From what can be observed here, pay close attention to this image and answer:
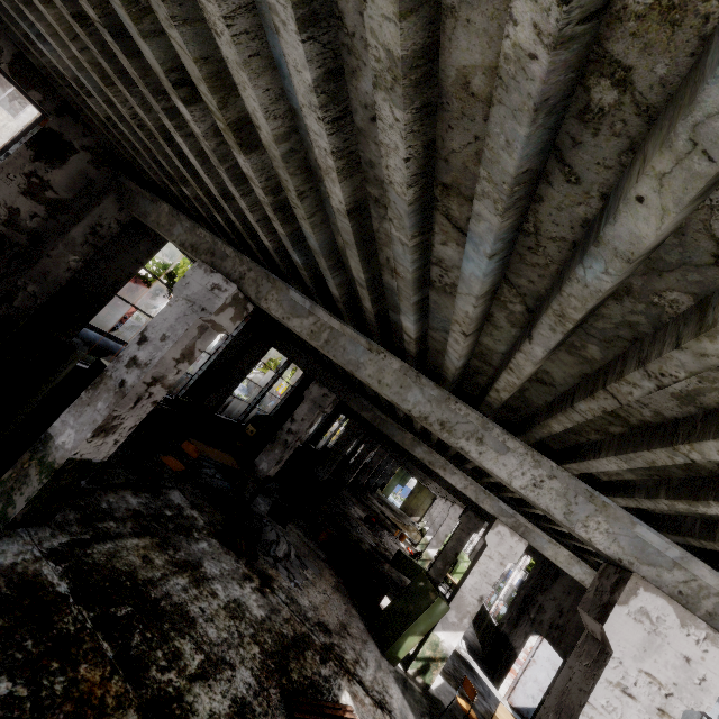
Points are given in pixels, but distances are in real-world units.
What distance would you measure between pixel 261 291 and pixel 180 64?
256cm

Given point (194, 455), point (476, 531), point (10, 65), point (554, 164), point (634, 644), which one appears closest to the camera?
point (554, 164)

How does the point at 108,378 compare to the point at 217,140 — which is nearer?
the point at 217,140

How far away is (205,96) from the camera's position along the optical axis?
2424 mm

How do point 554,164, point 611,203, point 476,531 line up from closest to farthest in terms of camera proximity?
point 611,203
point 554,164
point 476,531

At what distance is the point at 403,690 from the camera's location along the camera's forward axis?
7.30 m

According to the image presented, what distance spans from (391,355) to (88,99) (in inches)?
187

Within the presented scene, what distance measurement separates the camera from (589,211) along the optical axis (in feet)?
4.88

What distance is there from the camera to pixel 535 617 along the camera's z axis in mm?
11891

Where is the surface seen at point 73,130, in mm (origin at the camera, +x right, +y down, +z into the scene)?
(-4185, -3346, 5262)

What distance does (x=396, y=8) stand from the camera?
1.16 m

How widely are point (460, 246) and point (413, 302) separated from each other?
817 mm

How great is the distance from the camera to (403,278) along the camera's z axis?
8.89ft

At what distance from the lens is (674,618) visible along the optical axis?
297 cm

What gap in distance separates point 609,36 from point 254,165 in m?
2.53

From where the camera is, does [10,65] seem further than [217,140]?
Yes

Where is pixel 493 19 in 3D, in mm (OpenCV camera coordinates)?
(434, -1098, 1161)

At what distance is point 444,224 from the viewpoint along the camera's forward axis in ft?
7.09

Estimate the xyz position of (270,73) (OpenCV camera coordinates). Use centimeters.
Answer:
(-50, -159, 200)

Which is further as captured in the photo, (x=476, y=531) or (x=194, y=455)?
(x=476, y=531)

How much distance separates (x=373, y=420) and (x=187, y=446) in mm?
4716

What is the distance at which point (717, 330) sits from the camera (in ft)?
4.45

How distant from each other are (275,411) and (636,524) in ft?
46.2
